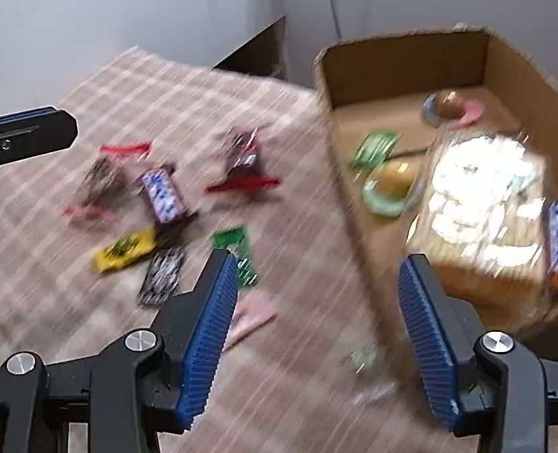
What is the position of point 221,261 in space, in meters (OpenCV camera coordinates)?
(-0.016, 0.010, 0.113)

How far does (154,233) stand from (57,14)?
1.144 feet

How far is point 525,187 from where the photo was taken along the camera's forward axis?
22.1cm

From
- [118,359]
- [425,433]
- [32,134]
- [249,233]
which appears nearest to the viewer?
[118,359]

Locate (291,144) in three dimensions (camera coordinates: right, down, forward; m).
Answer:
(0.010, -0.067, 0.337)

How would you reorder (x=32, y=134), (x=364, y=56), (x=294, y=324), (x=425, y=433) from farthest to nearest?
1. (x=364, y=56)
2. (x=294, y=324)
3. (x=425, y=433)
4. (x=32, y=134)

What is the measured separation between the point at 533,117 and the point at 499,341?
0.886 ft

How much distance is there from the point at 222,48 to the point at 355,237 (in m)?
0.545

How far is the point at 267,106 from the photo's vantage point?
37.3cm

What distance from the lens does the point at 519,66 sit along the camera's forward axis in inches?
10.82

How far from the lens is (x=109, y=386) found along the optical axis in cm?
6.9

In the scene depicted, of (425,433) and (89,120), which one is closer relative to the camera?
(425,433)

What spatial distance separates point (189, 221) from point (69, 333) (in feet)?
0.389

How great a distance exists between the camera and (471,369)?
2.85 inches

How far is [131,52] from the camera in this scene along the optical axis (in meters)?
0.496

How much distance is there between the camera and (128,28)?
0.515 meters

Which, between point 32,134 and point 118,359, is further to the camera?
point 32,134

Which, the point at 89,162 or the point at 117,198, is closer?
the point at 117,198

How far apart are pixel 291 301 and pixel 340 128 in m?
0.154

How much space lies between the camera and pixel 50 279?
0.284 metres

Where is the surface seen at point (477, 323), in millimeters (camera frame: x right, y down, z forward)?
(44, 24, 86)

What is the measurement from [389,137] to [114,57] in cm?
41.9

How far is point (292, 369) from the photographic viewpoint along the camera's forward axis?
0.728 feet
